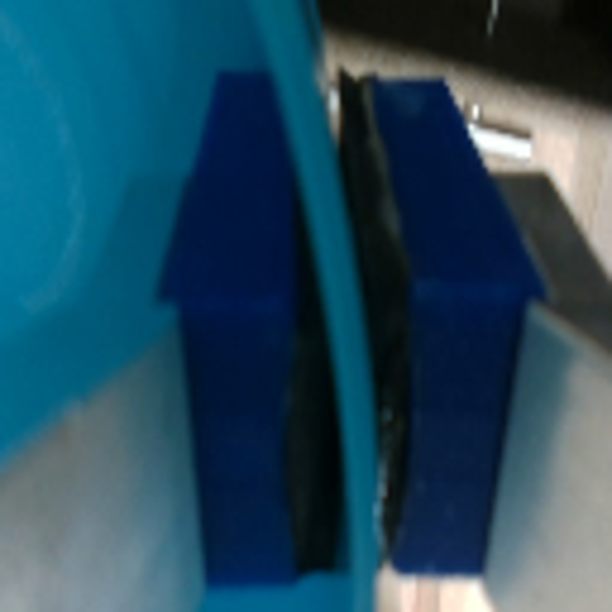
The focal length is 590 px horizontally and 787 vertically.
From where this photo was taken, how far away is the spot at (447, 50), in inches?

23.2 inches.

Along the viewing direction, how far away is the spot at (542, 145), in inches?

23.9 inches.

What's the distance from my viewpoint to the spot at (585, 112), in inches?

23.5 inches.

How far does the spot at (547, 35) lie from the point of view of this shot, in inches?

22.8 inches.

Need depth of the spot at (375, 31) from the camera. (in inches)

23.5 inches.

